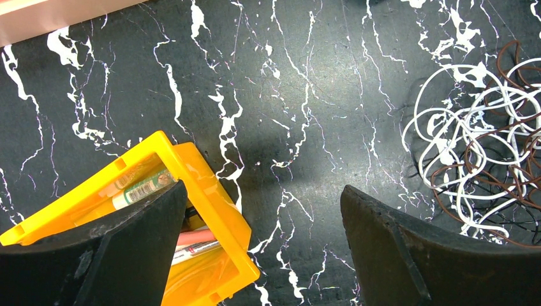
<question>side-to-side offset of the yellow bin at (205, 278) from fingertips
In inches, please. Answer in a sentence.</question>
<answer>The horizontal offset in the image from the tool tip to the yellow bin at (205, 278) is 1.7 inches to the left.</answer>
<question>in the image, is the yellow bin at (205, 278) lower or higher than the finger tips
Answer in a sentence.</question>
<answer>The yellow bin at (205, 278) is lower in the image.</answer>
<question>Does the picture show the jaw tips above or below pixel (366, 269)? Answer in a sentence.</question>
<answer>The jaw tips appear above pixel (366, 269) in the picture.</answer>
